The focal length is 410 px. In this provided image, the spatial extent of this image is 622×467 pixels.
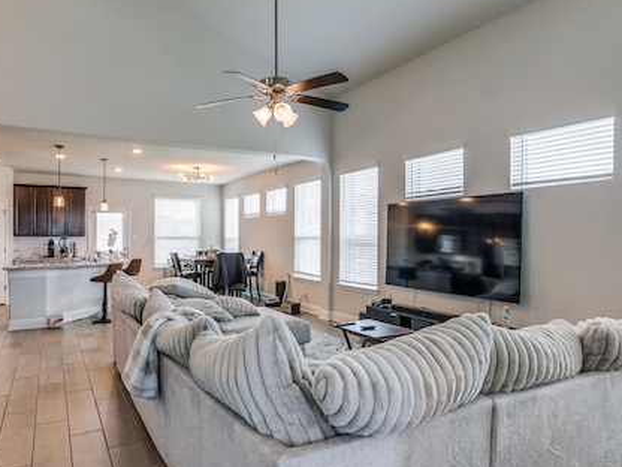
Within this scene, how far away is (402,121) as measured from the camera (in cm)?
534

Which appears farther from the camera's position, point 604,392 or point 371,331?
point 371,331

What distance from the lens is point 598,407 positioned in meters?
2.03

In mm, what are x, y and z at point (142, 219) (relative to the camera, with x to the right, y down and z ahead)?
(-4127, -352, 9896)

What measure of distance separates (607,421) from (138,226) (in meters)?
9.65

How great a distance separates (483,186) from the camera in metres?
4.43

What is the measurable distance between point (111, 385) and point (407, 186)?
394cm

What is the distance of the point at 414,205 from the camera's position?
5005 millimetres

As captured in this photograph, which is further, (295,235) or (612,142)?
(295,235)

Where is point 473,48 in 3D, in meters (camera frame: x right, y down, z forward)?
(1.71, -1.97, 4.51)

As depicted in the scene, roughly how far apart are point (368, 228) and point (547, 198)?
2.41 m

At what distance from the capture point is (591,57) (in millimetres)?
3631

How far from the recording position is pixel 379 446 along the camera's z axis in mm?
1404

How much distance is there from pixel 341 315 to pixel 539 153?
353cm

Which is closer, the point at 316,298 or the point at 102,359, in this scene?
the point at 102,359

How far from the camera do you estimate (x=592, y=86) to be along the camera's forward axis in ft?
11.9

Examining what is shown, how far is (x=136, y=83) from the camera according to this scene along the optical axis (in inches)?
184

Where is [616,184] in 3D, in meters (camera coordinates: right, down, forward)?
(2.45, -0.39, 3.49)

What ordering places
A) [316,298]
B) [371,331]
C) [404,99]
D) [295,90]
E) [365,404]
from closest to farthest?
[365,404] < [295,90] < [371,331] < [404,99] < [316,298]

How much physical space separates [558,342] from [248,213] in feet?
26.4

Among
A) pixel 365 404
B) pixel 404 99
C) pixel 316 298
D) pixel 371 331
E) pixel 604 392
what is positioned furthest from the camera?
pixel 316 298

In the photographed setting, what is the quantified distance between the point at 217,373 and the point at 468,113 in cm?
407

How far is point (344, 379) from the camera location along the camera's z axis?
1294 millimetres
